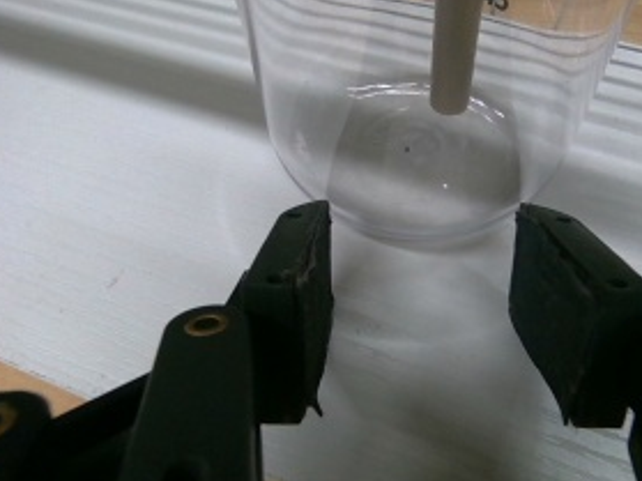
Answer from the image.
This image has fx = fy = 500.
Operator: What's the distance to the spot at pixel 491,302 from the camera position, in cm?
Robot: 10.4 centimeters
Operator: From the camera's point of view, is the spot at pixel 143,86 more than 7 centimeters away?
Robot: yes
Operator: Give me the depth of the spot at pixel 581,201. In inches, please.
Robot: 4.5 inches
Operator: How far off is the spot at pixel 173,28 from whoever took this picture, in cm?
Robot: 16.6 centimeters
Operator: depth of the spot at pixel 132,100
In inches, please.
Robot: 5.9 inches
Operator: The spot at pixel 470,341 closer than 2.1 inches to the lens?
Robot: no
